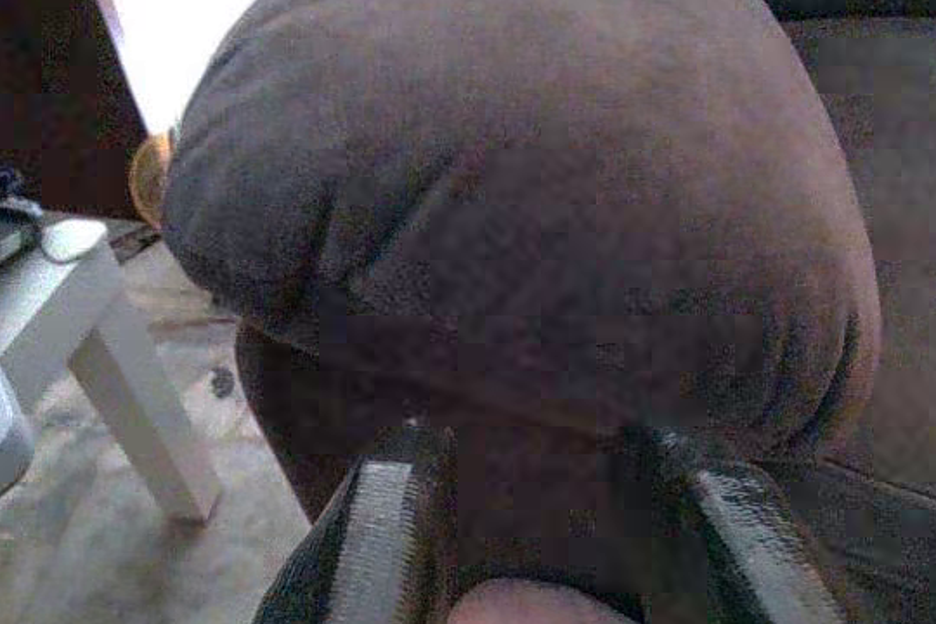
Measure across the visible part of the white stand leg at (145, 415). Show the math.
True size ≈ 6.7 cm
Opposite edges: (115, 434), (175, 397)
Size in pixels = √((175 - 115)² + (434 - 397)²) = 70 px
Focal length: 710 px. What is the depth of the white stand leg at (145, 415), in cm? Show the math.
Distance from the camera = focal length · true size / size in pixels = 710 · 6.7 / 70 = 68.0 cm
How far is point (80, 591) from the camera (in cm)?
77.2
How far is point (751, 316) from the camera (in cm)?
22.3
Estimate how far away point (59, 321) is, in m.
0.527
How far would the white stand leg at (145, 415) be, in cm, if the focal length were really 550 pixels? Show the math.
Distance from the camera = focal length · true size / size in pixels = 550 · 6.7 / 70 = 52.6 cm
